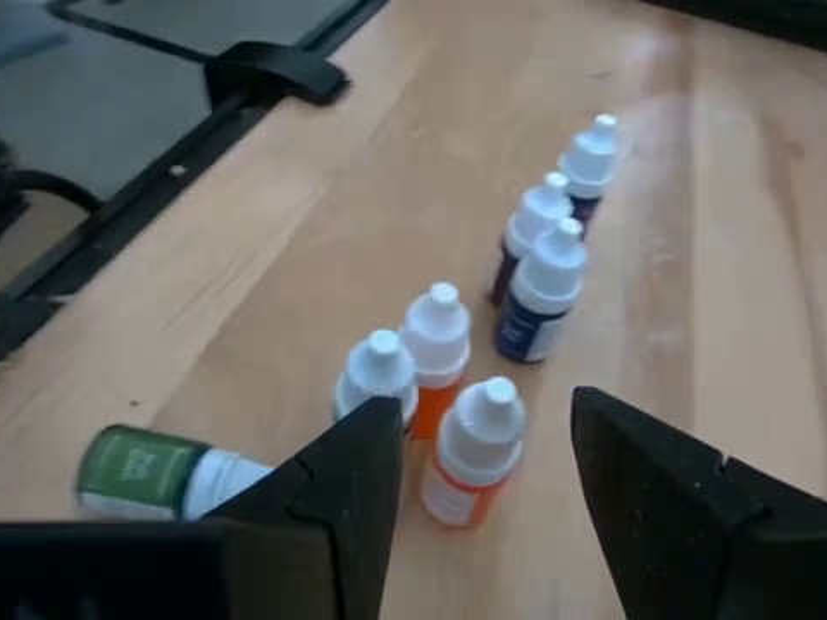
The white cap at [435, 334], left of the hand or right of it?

left

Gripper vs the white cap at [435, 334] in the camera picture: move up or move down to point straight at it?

up

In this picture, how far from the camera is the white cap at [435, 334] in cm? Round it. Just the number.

12

